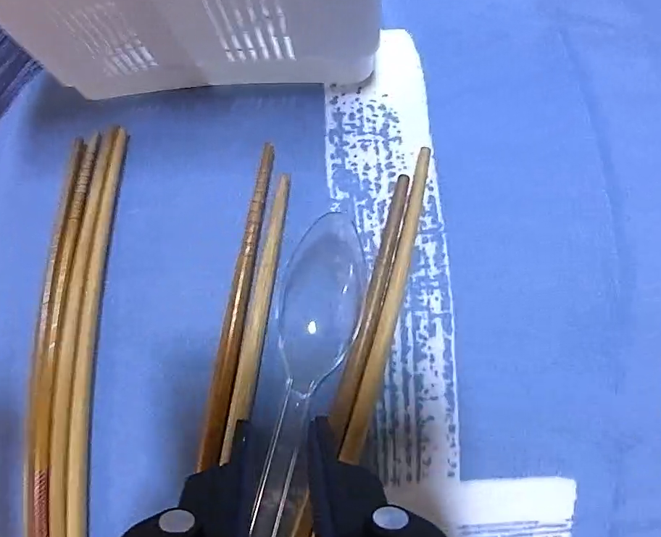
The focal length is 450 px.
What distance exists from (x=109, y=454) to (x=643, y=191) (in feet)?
0.768

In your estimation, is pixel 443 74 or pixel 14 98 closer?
pixel 443 74

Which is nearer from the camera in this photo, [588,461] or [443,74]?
[588,461]

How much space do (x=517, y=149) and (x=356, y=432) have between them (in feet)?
0.387

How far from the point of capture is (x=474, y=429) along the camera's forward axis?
133mm

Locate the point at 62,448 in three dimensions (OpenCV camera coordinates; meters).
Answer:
(-0.100, 0.066, 0.136)

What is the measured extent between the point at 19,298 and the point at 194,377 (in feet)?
0.297

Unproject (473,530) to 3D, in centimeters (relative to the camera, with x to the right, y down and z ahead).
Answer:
(5.1, 8.5, 12.5)

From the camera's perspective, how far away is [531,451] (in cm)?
13.0

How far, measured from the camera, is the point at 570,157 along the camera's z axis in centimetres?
15.5

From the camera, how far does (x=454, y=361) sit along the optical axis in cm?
14.0

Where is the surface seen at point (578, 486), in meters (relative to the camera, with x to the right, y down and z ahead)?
(0.090, 0.071, 0.125)

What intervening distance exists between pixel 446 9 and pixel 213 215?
0.463 ft

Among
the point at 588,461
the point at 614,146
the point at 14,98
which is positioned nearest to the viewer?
the point at 588,461

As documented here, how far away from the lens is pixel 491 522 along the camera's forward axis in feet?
0.410

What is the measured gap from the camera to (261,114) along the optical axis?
16.7 centimetres

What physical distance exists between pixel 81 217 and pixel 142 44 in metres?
0.075

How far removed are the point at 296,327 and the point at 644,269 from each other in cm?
13.6

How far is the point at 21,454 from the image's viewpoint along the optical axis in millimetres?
140

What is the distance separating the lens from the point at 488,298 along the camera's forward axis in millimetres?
144

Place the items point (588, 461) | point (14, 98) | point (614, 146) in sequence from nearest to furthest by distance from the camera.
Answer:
point (588, 461), point (614, 146), point (14, 98)

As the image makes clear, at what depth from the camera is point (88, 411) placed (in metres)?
0.141

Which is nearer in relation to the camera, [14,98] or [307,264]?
[307,264]
